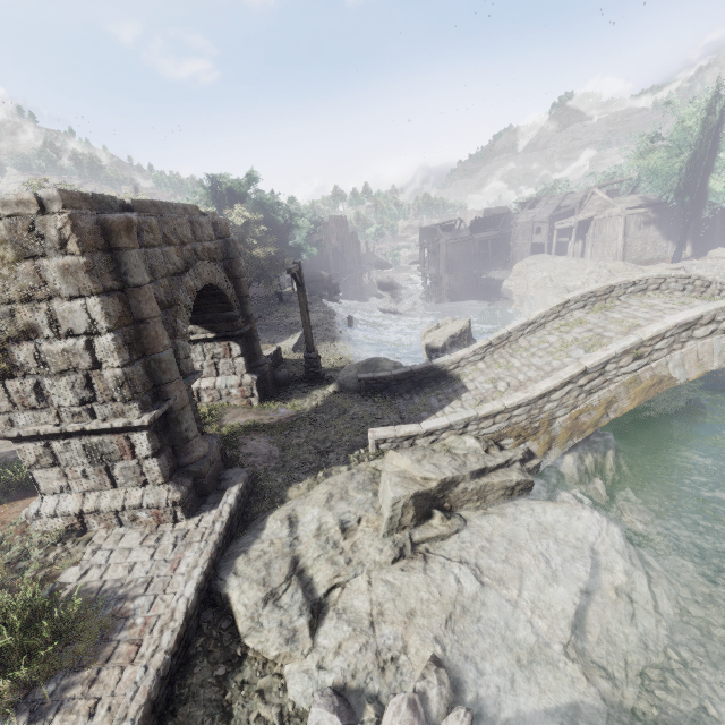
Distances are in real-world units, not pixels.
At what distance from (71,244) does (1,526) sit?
6.14 metres

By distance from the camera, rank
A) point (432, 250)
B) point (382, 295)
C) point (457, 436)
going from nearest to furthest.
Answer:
point (457, 436) → point (382, 295) → point (432, 250)

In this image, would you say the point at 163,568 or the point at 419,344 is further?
the point at 419,344

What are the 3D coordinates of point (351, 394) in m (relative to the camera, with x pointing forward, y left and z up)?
(13.05, 0.39, -1.16)

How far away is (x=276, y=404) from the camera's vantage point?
12.6m

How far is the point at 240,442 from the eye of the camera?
10.4 metres

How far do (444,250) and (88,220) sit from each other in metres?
66.9

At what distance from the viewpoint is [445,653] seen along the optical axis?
5.54 metres

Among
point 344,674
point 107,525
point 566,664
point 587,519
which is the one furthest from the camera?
point 587,519

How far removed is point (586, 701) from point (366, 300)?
4710 centimetres

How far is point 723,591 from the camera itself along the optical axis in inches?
283

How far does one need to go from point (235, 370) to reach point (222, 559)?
6853mm

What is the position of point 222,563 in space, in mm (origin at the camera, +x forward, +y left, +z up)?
(6457, 2492, -3582)

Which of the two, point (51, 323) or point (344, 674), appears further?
point (51, 323)

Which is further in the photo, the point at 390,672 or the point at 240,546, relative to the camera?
the point at 240,546

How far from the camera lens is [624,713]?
543 centimetres

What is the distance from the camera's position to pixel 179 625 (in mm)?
5152

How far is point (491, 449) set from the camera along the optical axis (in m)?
9.22

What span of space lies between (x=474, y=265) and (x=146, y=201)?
221ft

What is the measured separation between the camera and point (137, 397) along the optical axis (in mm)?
6488

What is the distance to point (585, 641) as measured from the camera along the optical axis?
6148 millimetres

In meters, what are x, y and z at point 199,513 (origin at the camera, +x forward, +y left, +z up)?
(7.38, 3.31, -3.08)

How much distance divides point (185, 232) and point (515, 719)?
11116mm
